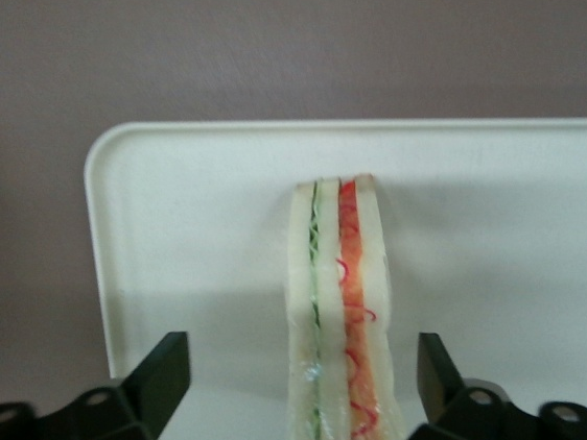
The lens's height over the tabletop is 9.5 inches.
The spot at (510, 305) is 0.0 inches above the tabletop.
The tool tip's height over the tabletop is 3.6 inches.
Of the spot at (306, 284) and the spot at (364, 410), the spot at (364, 410) is higher.
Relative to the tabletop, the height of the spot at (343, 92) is 0.0 inches.
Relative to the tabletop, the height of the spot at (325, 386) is 3.3 inches.
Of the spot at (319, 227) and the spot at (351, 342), the spot at (351, 342) is higher.
